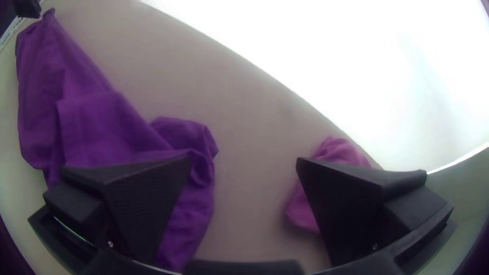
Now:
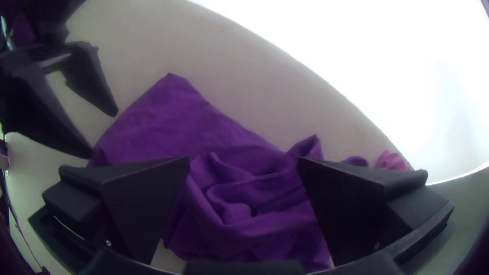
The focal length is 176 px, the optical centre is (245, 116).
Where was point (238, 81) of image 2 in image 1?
[143, 60]
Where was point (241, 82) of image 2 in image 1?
[145, 60]
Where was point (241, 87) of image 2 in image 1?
[144, 65]
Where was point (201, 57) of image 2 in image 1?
[118, 41]
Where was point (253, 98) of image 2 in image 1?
[153, 75]
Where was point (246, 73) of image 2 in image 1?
[153, 52]
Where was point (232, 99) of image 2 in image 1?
[133, 76]
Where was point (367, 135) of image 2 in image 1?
[300, 118]
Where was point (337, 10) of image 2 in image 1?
out of view
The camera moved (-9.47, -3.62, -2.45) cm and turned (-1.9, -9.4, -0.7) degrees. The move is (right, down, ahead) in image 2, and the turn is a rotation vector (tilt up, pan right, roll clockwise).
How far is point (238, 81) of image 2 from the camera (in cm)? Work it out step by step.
Same point in image 1: (143, 60)
Lens distortion: too large to triangulate
Depth by eye ~ 24.3 cm
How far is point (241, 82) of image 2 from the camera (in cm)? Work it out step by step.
Same point in image 1: (145, 60)
Lens distortion: too large to triangulate
Depth by eye ~ 24.4 cm
